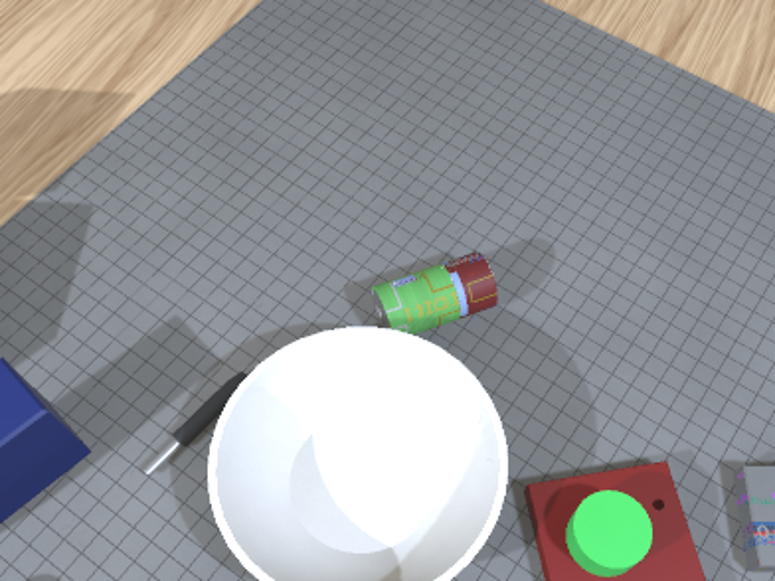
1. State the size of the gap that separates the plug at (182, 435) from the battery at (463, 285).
6.1 cm
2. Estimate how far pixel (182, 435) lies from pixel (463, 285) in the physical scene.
13.3 cm
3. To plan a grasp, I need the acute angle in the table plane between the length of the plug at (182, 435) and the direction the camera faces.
42 deg
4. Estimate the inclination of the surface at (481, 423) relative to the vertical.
29 deg
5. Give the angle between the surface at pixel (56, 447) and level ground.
90 deg
